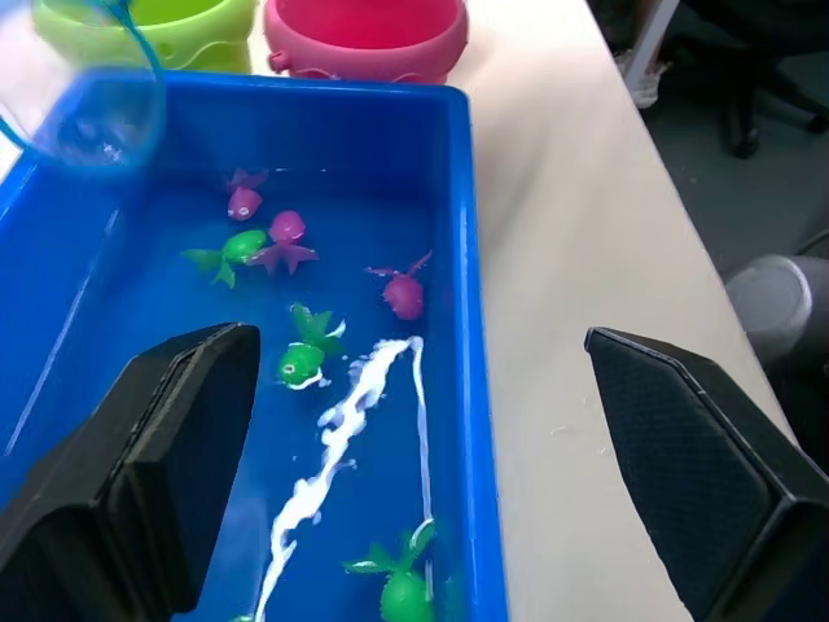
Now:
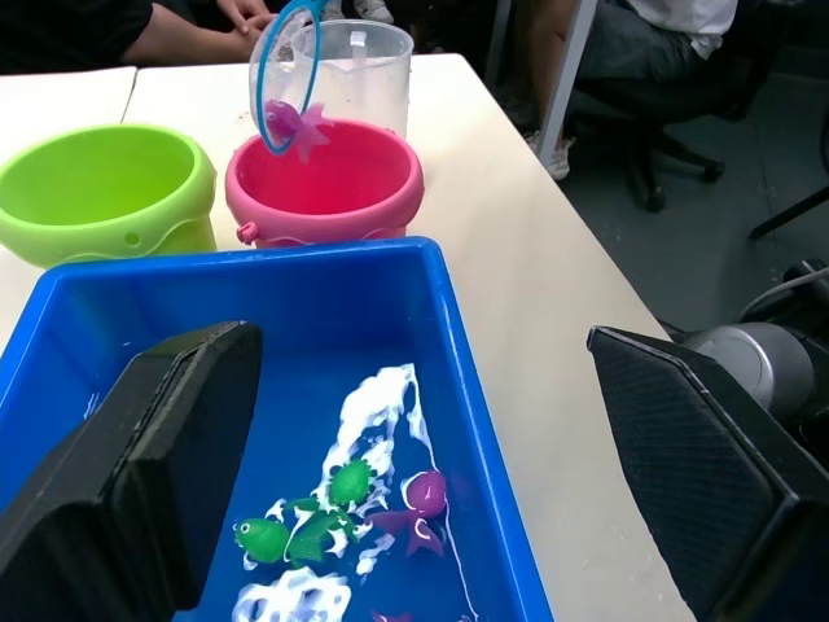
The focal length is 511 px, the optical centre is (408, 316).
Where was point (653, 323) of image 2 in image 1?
[690, 229]
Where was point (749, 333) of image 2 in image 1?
[797, 264]
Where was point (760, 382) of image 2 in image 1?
[795, 313]
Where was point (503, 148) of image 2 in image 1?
[575, 35]
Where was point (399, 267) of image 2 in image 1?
[426, 116]
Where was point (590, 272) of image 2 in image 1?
[636, 172]
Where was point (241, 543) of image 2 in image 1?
hidden
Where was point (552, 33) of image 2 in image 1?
out of view
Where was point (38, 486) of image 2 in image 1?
on the gripper
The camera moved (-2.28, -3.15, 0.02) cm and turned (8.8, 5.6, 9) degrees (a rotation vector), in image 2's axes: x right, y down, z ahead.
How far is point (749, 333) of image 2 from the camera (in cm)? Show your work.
In image 1: (797, 264)
Lens distortion: too large to triangulate
Depth ≈ 35.1 cm
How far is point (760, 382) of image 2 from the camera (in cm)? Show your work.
In image 1: (795, 313)
Lens distortion: too large to triangulate
Depth ≈ 33.3 cm
